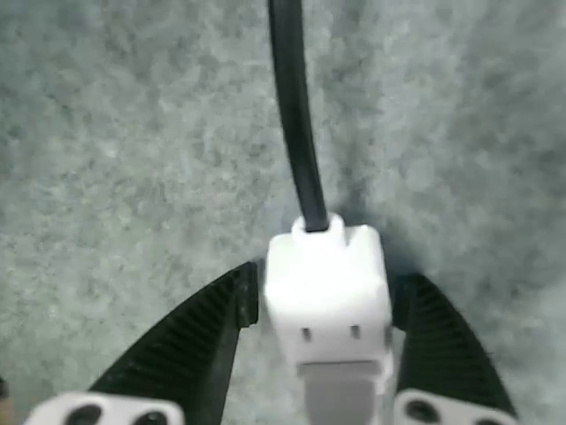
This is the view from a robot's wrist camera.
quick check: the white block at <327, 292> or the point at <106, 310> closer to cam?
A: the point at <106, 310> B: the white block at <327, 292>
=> B: the white block at <327, 292>
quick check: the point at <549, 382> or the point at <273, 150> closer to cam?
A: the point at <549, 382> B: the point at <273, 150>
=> B: the point at <273, 150>
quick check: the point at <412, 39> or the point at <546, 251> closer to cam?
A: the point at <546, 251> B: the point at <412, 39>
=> B: the point at <412, 39>
